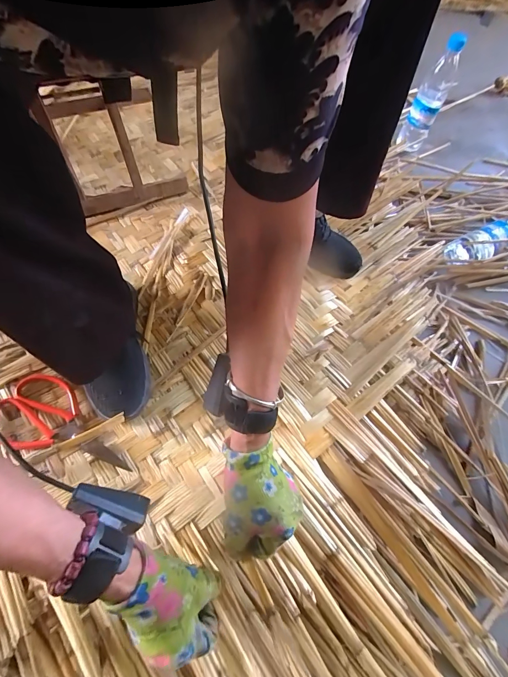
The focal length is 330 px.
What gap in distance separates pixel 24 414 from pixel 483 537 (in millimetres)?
627

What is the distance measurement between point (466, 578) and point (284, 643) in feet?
0.867

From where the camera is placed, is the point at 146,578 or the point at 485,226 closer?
the point at 146,578

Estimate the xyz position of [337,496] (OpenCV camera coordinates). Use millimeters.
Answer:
(103, 196, 404)

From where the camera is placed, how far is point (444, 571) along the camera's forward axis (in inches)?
16.00

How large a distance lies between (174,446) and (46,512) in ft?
0.677

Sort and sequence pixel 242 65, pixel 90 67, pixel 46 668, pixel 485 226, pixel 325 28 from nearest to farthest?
pixel 325 28 < pixel 242 65 < pixel 90 67 < pixel 46 668 < pixel 485 226

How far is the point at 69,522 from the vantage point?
24.5cm

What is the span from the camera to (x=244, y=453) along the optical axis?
310mm

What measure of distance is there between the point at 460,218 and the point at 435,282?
0.632 ft

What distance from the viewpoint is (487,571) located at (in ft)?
1.141

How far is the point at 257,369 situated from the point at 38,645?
0.358 metres

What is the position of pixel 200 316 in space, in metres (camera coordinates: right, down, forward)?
(-0.088, -0.037, 0.535)

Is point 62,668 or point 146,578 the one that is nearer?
point 146,578

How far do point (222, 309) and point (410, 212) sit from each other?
44.2 cm

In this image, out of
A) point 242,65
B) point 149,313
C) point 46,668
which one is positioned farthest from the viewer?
point 149,313

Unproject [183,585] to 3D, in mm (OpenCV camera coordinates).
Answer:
(-61, 213, 281)

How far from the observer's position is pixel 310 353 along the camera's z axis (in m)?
0.503

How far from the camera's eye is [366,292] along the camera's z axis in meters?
0.570

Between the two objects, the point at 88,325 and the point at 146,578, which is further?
the point at 88,325

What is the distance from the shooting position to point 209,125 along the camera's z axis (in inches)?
31.70

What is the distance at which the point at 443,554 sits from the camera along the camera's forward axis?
0.412 metres

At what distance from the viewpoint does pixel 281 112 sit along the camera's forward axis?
181 mm
